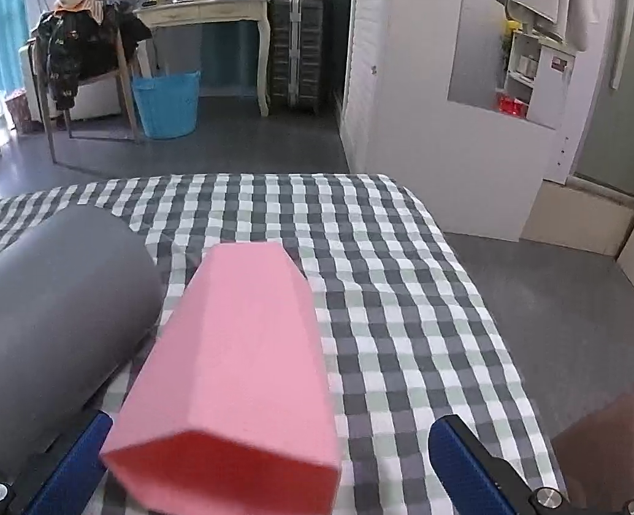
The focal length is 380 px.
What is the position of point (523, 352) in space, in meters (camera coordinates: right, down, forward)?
(0.535, 0.222, 0.845)

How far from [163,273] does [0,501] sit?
161mm

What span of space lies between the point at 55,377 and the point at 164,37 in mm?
2551

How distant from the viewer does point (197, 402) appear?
74mm

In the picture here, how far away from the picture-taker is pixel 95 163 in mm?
1502

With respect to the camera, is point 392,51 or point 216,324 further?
point 392,51

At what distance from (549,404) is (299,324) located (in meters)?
0.894

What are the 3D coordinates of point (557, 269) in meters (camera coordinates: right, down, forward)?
(0.864, 0.013, 1.157)

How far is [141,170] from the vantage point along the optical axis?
144.4 cm

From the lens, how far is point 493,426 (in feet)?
0.466

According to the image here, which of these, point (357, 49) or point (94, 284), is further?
point (357, 49)

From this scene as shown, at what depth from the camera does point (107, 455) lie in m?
0.076

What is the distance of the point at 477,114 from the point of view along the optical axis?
0.958 m

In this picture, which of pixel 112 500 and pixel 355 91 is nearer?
pixel 112 500

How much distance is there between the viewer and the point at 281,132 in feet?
6.064

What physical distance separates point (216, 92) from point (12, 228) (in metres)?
2.370

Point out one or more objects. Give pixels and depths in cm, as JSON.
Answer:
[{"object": "pink faceted cup", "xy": [230, 383], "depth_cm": 8.2}, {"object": "checked tablecloth", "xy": [395, 322], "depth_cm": 18.7}, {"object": "grey cup", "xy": [41, 335], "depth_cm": 9.5}]

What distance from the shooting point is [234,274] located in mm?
127
